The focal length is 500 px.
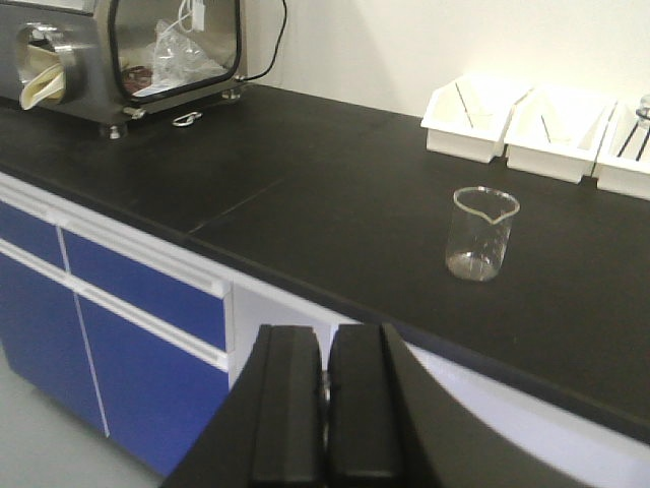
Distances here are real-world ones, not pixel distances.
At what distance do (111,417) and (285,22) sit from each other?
1056mm

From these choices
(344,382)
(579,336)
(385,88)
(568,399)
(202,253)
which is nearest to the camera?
(344,382)

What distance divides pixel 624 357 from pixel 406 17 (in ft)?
2.936

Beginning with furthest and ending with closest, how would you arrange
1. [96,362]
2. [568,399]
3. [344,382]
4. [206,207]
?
1. [96,362]
2. [206,207]
3. [568,399]
4. [344,382]

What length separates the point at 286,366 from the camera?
101 millimetres

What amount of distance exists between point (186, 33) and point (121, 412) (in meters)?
0.846

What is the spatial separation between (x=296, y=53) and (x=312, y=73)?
0.070 meters

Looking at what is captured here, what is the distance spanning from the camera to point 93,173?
869mm

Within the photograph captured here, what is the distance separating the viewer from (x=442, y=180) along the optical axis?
90.6 centimetres

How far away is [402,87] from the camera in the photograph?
4.050ft

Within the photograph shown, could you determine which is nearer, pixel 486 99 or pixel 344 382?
pixel 344 382

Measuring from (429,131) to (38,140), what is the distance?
30.51 inches

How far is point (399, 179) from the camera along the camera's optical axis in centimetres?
90.2

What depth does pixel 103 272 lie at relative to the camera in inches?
35.30

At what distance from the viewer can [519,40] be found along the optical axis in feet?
3.479

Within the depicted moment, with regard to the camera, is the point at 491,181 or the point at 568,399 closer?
the point at 568,399

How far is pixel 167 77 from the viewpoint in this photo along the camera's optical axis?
1.107 metres

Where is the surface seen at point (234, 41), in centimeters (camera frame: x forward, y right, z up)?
(123.3, -22.6, 46.2)

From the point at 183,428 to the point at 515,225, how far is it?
71.8 centimetres

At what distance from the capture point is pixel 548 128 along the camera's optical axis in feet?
3.578

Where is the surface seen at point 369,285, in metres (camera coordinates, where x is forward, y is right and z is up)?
(0.615, 0.053, -0.070)

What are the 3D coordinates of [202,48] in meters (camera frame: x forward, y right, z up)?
(1.162, -0.286, 0.419)

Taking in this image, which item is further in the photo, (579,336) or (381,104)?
(381,104)
